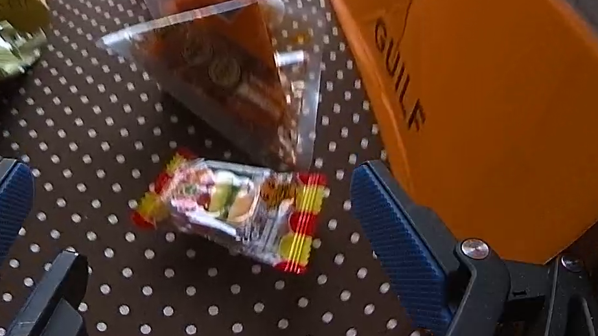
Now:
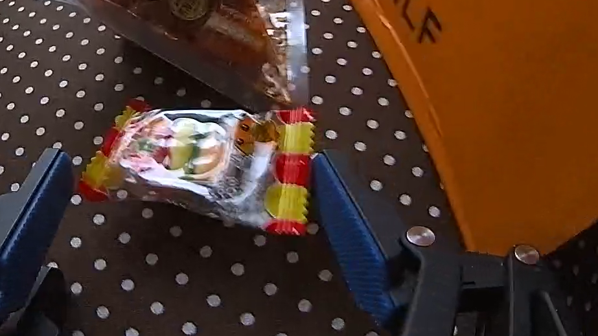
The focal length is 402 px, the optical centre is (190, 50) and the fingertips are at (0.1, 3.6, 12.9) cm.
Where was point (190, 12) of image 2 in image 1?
[225, 78]
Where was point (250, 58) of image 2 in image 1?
[269, 123]
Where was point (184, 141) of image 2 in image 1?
[222, 190]
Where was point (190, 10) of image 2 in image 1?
[225, 77]
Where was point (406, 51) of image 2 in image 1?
[398, 130]
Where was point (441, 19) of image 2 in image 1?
[426, 112]
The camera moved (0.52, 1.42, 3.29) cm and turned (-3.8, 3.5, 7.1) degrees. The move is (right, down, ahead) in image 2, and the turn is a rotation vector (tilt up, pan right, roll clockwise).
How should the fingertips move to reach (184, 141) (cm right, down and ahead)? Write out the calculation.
Match in image 1: (222, 190)
Lens distortion: too large to triangulate
Estimated depth ≈ 11.4 cm
Right of the camera = (x - centre x) * depth / focal length = (184 - 190) * 11.4 / 402 = -0.2 cm
Down from the camera = (y - centre y) * depth / focal length = (141 - 50) * 11.4 / 402 = 2.6 cm
From the fingertips = (right, down, depth) - fingertips = (-0.2, 2.6, 11.4) - (0.1, 3.6, 12.9) = (-0.3, -1.0, -1.5) cm
Between the fingers? maybe
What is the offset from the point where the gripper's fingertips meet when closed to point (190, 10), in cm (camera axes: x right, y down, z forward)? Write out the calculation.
Match in image 1: (225, 77)
Lens distortion: small
With the camera's turn undone = (225, 77) rotated by (3.8, -3.5, -7.1) degrees = (202, 47)
Shift in y = 47 - 10 = 37 px
Pixels from centre = 47 - 50 = -3 px
Depth = (focal length * move down - pixels from centre * move ahead) / shift = (402 * 1.42 - (-3) * 3.29) / 37 = (570.84 - (-9.87)) / 37 = 580.71 / 37 = 15.7 cm
Right of the camera = (x - centre x) * depth / focal length = (190 - 190) * 15.7 / 402 = 0.0 cm
Down from the camera = (y - centre y) * depth / focal length = (10 - 50) * 15.7 / 402 = -1.6 cm
From the fingertips = (right, down, depth) - fingertips = (0.0, -1.6, 15.7) - (0.1, 3.6, 12.9) = (-0.1, -5.2, 2.8) cm
Between the fingers? no
